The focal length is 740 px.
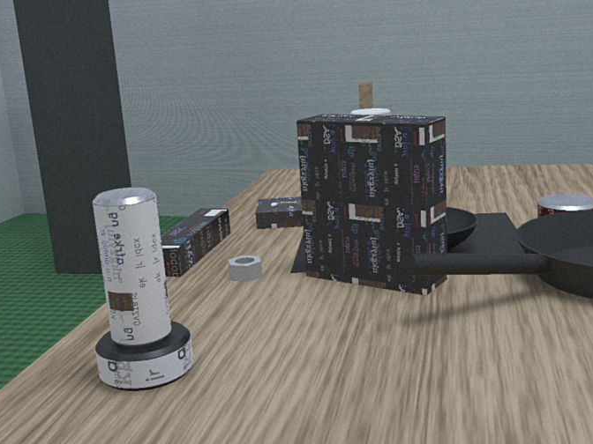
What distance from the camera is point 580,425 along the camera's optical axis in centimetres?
54.6

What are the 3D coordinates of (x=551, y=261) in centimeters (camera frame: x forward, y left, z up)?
(78.6, -27.3, -4.2)

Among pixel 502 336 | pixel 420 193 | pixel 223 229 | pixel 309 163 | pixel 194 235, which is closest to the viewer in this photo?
pixel 502 336

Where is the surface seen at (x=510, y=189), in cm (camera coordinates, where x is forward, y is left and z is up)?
(127.5, -37.2, 5.6)

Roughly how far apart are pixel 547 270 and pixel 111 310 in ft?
1.49

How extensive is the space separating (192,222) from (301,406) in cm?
48.5

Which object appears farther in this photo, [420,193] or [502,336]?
[420,193]

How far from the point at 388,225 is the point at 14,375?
169.3cm

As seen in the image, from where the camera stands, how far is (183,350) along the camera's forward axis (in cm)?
66.0

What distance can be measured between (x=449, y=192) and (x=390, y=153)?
1.683ft

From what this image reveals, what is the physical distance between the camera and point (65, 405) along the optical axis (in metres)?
0.63

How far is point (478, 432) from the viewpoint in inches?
21.53

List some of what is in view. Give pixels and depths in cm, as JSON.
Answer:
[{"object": "nut", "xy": [245, 268], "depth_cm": 90.0}, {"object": "can", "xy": [145, 361], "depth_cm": 63.8}, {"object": "box", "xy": [372, 197], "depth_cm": 82.5}]

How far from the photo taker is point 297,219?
3.695 feet

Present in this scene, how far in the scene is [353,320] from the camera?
76.7 centimetres

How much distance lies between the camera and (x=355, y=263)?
0.86 metres

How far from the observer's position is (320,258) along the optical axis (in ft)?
2.91

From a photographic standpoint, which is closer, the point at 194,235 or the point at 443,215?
the point at 443,215
